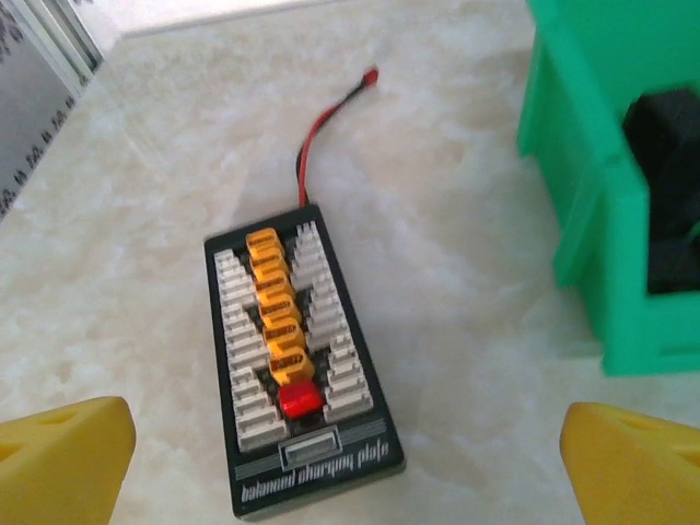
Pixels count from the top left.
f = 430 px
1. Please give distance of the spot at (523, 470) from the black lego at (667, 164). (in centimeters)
They're about 13.4 cm apart.
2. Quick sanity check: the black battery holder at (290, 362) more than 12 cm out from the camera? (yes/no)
Yes.
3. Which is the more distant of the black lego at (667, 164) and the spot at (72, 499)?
The black lego at (667, 164) is further.
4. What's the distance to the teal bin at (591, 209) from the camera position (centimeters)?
Depth: 15.7 cm.
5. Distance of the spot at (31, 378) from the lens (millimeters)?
About 230 mm from the camera.
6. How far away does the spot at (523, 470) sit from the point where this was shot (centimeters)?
Maybe 16.5 cm.
